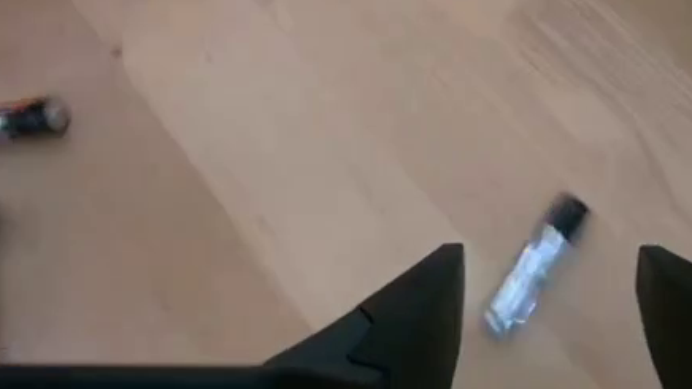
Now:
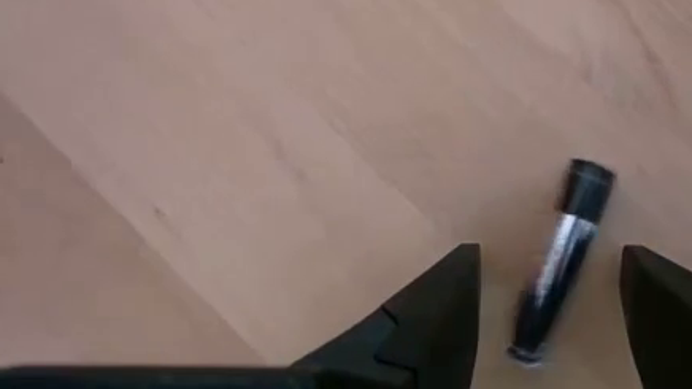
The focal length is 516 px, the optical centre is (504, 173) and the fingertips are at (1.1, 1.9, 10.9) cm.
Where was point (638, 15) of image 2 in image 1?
[643, 125]
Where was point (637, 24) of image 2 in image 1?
[640, 131]
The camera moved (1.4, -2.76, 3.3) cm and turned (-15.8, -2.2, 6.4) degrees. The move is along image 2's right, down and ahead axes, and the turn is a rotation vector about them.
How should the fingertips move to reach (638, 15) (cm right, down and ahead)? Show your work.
Same point in image 1: (643, 125)
Lens distortion: small
Corrected for the turn = (643, 125) rotated by (15.8, 2.2, -6.4) degrees = (660, -46)
Disparity in y = -46 − 15 = -61 px
Pixels from centre = -46 − 173 = -219 px
Depth = (focal length × move down − pixels from centre × move ahead) ÷ disparity = (516 × (-2.76) − (-219) × 3.3) ÷ (-61) = (-1424.16 − (-722.7)) ÷ (-61) = -701.46 ÷ (-61) = 11.5 cm
Right of the camera = (x − centre x) × depth ÷ focal length = (638 − 504) × 11.5 ÷ 516 = 3.0 cm
Down from the camera = (y − centre y) × depth ÷ focal length = (15 − 173) × 11.5 ÷ 516 = -3.5 cm
From the fingertips = (right, down, depth) − fingertips = (3.0, -3.5, 11.5) − (1.1, 1.9, 10.9) = (1.9, -5.4, 0.6) cm
Between the fingers? no
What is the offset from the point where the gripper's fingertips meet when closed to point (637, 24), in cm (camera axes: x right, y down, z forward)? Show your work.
Same point in image 1: (640, 131)
Lens distortion: small
Corrected for the turn = (640, 131) rotated by (15.8, 2.2, -6.4) degrees = (657, -38)
Disparity in y = -38 − 24 = -62 px
Pixels from centre = -38 − 173 = -211 px
Depth = (focal length × move down − pixels from centre × move ahead) ÷ disparity = (516 × (-2.76) − (-211) × 3.3) ÷ (-62) = (-1424.16 − (-696.3)) ÷ (-62) = -727.86 ÷ (-62) = 11.7 cm
Right of the camera = (x − centre x) × depth ÷ focal length = (637 − 504) × 11.7 ÷ 516 = 3.0 cm
Down from the camera = (y − centre y) × depth ÷ focal length = (24 − 173) × 11.7 ÷ 516 = -3.4 cm
From the fingertips = (right, down, depth) − fingertips = (3.0, -3.4, 11.7) − (1.1, 1.9, 10.9) = (1.9, -5.3, 0.8) cm
Between the fingers? no
